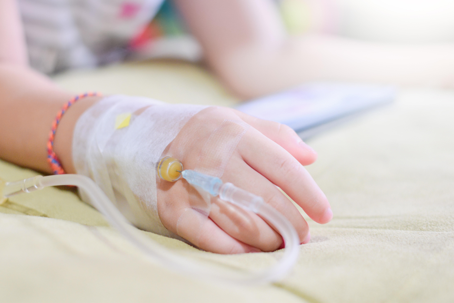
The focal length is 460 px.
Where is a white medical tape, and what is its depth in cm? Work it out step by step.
Location: (128, 152)
Endpoints: (127, 96), (132, 223)
Size in the image = sqrt((132 - 127)**2 + (223 - 96)**2) = 127 px
Actual size ~ 5.8 cm
Depth = focal length * actual size / size in the image = 460 * 5.8 / 127 = 21.0 cm
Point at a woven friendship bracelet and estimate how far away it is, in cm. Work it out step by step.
Location: (52, 135)
Endpoints: (51, 167), (75, 96)
Size in the image = sqrt((75 - 51)**2 + (167 - 96)**2) = 75 px
Actual size ~ 3.9 cm
Depth = focal length * actual size / size in the image = 460 * 3.9 / 75 = 23.9 cm
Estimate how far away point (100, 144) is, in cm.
21.2
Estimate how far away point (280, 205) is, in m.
0.18
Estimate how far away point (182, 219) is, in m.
0.19
